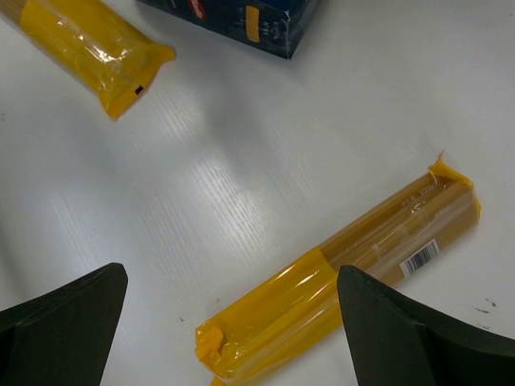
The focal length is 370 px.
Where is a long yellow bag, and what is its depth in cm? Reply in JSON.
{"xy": [289, 312], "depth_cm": 30.2}
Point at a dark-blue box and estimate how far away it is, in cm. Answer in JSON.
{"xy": [272, 26], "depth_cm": 34.8}
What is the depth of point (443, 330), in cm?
8.1
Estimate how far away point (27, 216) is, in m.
0.379
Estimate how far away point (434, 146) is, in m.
0.361
